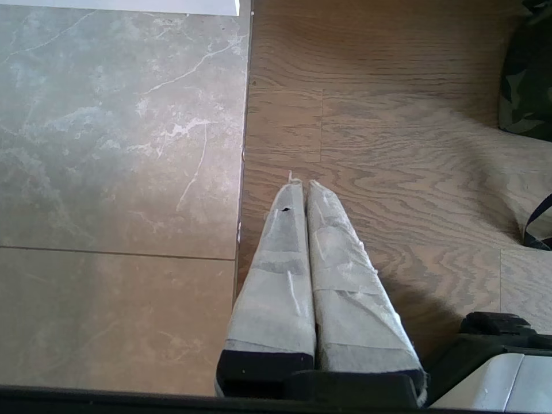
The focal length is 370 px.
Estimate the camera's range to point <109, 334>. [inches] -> That's 22.9 in.
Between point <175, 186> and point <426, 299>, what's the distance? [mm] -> The distance is about 448 mm.
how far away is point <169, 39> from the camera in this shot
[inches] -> Estimated at 25.4 in.
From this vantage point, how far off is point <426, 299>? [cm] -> The depth is 60.9 cm.
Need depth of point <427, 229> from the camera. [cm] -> The camera is 62.0 cm from point <427, 229>.
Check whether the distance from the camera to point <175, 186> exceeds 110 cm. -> nope
